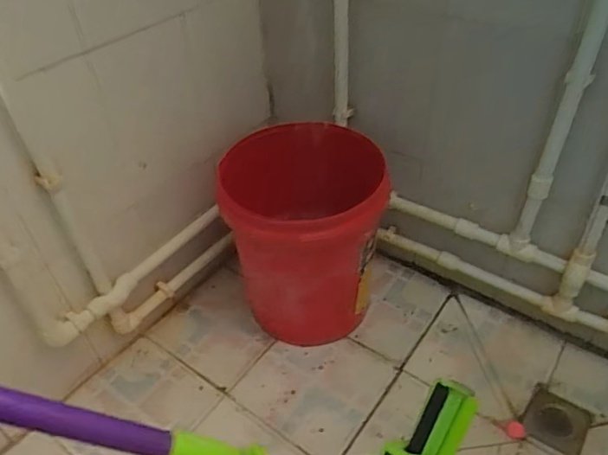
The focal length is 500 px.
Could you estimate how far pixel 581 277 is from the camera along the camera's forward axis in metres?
0.88

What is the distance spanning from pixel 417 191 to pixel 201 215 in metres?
0.43

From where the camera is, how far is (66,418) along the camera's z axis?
33.7cm

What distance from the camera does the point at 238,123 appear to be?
1.06 m

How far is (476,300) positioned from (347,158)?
0.43 meters

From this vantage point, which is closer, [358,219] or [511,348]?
[358,219]

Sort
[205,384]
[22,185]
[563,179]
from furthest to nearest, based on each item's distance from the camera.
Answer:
[205,384] > [563,179] > [22,185]

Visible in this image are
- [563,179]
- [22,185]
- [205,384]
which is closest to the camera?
[22,185]

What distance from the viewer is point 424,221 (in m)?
1.02

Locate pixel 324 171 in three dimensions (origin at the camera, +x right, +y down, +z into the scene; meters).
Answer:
(0.038, -0.105, 0.941)

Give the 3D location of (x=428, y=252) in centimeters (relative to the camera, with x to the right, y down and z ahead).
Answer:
(26.5, 5.3, 106.8)

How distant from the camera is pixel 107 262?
89.0cm

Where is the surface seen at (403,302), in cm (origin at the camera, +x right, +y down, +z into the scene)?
(21.4, 16.2, 108.0)

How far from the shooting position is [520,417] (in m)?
0.90

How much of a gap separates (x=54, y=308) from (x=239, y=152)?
0.41 metres

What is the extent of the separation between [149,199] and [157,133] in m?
0.12

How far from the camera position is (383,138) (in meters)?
0.98

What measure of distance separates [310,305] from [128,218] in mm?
363

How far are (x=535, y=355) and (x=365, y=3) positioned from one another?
0.73 m

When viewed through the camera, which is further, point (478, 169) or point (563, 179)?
point (478, 169)

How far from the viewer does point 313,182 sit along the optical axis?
3.104 feet

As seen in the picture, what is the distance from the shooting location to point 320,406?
36.03 inches

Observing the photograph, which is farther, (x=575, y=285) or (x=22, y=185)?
(x=575, y=285)
